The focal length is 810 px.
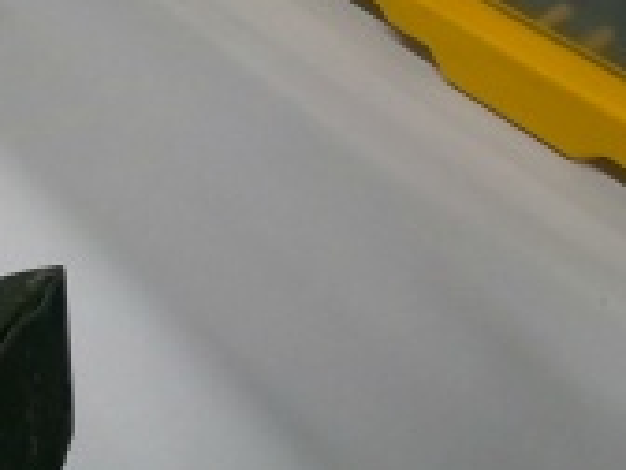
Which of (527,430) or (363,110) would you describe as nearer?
(527,430)

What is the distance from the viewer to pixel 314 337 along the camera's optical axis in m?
0.202

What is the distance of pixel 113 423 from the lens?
189 millimetres

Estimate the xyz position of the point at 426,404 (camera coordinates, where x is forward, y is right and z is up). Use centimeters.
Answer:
(19.1, 2.6, -4.0)

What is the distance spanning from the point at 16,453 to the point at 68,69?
0.683ft

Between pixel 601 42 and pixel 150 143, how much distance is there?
132mm

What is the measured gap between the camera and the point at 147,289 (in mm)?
212

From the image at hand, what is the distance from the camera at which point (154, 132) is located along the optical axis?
24.7 centimetres

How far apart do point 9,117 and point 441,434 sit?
164 mm

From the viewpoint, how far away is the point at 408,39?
273 millimetres

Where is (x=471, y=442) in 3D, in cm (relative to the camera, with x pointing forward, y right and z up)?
(18.5, 3.6, -4.7)

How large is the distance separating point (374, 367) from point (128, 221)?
0.265 ft

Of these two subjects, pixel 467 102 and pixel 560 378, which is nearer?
pixel 560 378

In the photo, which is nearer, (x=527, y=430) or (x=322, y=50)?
(x=527, y=430)

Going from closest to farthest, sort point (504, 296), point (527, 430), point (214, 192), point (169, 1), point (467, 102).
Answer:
point (527, 430)
point (504, 296)
point (214, 192)
point (467, 102)
point (169, 1)

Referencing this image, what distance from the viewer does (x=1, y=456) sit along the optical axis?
7.6 cm

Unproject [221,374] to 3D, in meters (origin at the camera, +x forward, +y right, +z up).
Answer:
(0.196, -0.022, -0.034)

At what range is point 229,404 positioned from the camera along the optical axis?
19.1 cm

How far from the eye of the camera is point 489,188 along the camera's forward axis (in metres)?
0.232

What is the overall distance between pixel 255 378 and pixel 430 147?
9.1 centimetres

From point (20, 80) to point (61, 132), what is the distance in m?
0.031

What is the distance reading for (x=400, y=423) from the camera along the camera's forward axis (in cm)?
18.8

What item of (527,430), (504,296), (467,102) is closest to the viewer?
(527,430)
